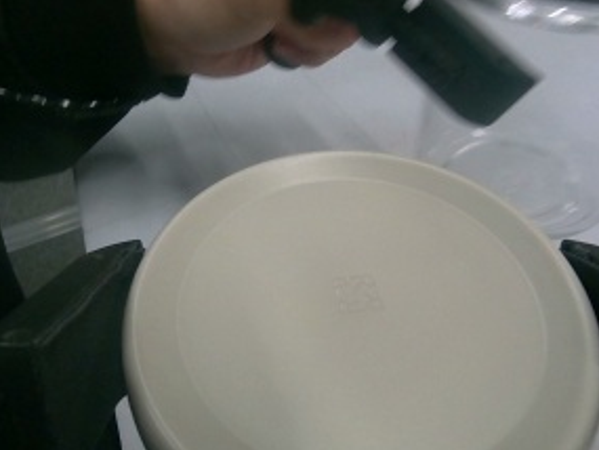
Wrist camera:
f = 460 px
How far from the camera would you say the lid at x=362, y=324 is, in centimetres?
In camera coordinates, the lid at x=362, y=324 has a depth of 7.4 centimetres.
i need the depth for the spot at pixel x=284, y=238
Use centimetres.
The spot at pixel x=284, y=238 is at a depth of 8.5 centimetres.
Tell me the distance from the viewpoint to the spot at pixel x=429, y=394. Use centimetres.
The spot at pixel x=429, y=394 is at a depth of 6.6 centimetres.
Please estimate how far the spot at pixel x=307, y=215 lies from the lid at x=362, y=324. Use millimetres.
The lid at x=362, y=324 lies at a distance from the spot at pixel x=307, y=215 of about 25 millimetres.
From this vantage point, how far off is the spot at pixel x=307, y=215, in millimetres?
Relative to the camera, the spot at pixel x=307, y=215 sits at a depth of 89 millimetres.
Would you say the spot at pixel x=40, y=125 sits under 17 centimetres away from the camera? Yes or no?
No.
